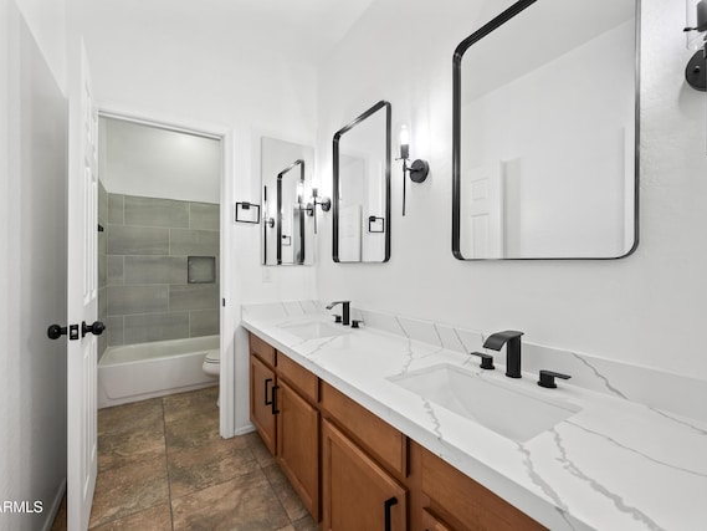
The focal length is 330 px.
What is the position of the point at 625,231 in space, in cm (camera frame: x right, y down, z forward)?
(75, -9, 92)

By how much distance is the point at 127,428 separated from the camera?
2293 mm

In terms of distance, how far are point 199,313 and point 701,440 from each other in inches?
151

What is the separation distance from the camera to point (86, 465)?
140cm

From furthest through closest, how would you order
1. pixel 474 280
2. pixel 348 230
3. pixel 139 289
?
1. pixel 139 289
2. pixel 348 230
3. pixel 474 280

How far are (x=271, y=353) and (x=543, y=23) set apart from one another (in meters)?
1.84

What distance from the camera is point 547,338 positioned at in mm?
1099

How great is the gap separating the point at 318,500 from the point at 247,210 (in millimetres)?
1693

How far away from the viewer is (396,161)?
171 cm

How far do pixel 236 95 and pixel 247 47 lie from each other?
33 centimetres

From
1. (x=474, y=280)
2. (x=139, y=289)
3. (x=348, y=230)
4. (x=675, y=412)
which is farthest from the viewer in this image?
(x=139, y=289)

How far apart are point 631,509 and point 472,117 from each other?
128 centimetres

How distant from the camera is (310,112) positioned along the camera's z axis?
2.51 metres

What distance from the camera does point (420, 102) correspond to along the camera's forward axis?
63.0 inches

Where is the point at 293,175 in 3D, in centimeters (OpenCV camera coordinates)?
(-44, -66, 242)

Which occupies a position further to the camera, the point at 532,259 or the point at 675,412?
the point at 532,259

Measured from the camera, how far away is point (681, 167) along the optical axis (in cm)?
83

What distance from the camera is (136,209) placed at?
3.33 meters

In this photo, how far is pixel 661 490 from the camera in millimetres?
551

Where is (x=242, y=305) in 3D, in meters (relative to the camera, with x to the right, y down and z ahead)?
(-0.75, 0.27, 2.22)

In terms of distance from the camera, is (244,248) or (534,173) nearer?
(534,173)

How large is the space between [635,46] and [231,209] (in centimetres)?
204

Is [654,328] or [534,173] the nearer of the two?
[654,328]
